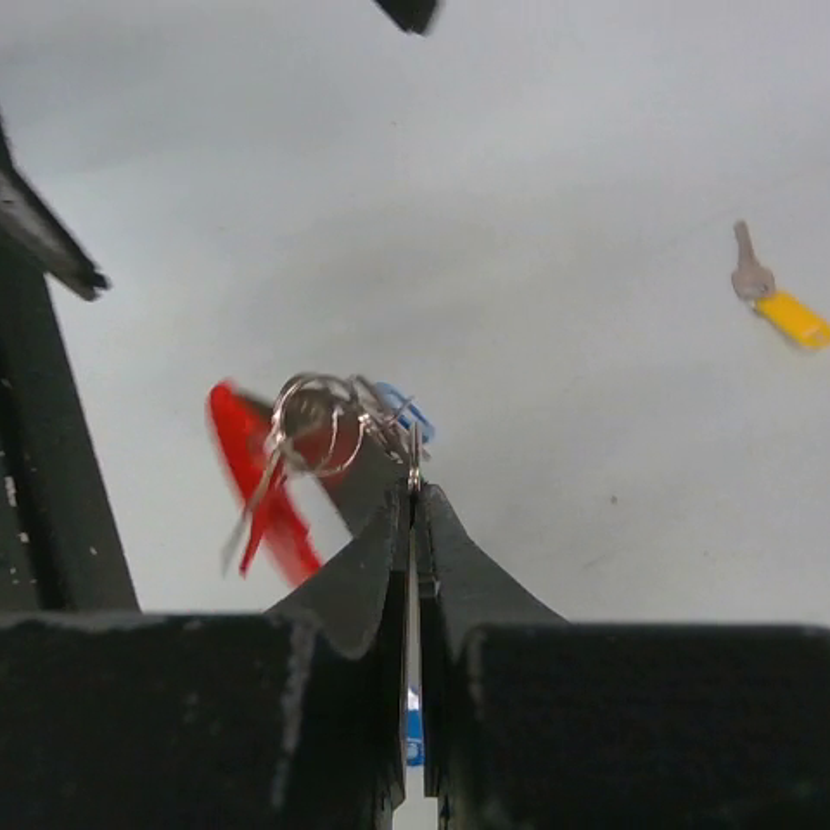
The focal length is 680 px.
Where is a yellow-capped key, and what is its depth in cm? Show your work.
Pixel: (782, 310)
Opposite edges: (765, 298), (827, 344)
Size in pixels = sqrt((827 - 765)^2 + (344 - 298)^2) = 77 px
Physical size: about 4.3 cm
Depth = focal length * physical size / size in pixels = 680 * 4.3 / 77 = 38.0 cm
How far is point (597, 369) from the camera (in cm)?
38.0
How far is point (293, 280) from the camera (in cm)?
37.4
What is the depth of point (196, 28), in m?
0.406
